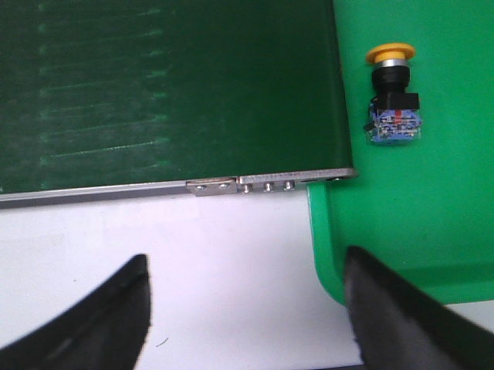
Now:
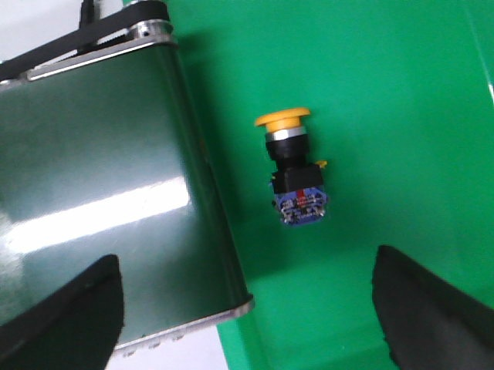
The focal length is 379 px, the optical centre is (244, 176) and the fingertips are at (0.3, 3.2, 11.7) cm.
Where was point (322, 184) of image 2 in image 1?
[418, 109]
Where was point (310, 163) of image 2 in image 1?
[408, 93]
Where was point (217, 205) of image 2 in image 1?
[341, 89]
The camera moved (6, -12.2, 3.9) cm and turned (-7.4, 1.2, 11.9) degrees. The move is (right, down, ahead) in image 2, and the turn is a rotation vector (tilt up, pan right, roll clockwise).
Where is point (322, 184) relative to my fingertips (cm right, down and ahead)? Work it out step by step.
In image 1: (418, 109)
Lens distortion: small
With the camera's turn undone = (418, 109) rotated by (7.4, -1.2, -11.9) degrees = (392, 23)
Parallax in y = 23 - 184 = -161 px
Pixels from centre = 23 - 176 = -153 px
Depth = (focal length · move down - pixels from centre · move ahead) / parallax = (379 · (-12.2) - (-153) · 3.9) / (-161) = (-4623.8 - (-596.7)) / (-161) = -4027.1 / (-161) = 25.0 cm
Right of the camera = (x - centre x) · depth / focal length = (322 - 244) · 25.0 / 379 = 5.1 cm
Down from the camera = (y - centre y) · depth / focal length = (184 - 176) · 25.0 / 379 = 0.5 cm
From the fingertips = (right, down, depth) - fingertips = (5.1, 0.5, 25.0) - (0.3, 3.2, 11.7) = (4.8, -2.7, 13.3) cm
Would the fingertips close on that exact spot? no
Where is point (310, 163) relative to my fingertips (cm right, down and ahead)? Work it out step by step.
In image 1: (408, 93)
Lens distortion: small
With the camera's turn undone = (408, 93) rotated by (7.4, -1.2, -11.9) degrees = (379, 8)
Parallax in y = 8 - 163 = -155 px
Pixels from centre = 8 - 176 = -168 px
Depth = (focal length · move down - pixels from centre · move ahead) / parallax = (379 · (-12.2) - (-168) · 3.9) / (-155) = (-4623.8 - (-655.2)) / (-155) = -3968.6 / (-155) = 25.6 cm
Right of the camera = (x - centre x) · depth / focal length = (310 - 244) · 25.6 / 379 = 4.5 cm
Down from the camera = (y - centre y) · depth / focal length = (163 - 176) · 25.6 / 379 = -0.9 cm
From the fingertips = (right, down, depth) - fingertips = (4.5, -0.9, 25.6) - (0.3, 3.2, 11.7) = (4.2, -4.1, 13.9) cm
Would the fingertips close on that exact spot? no
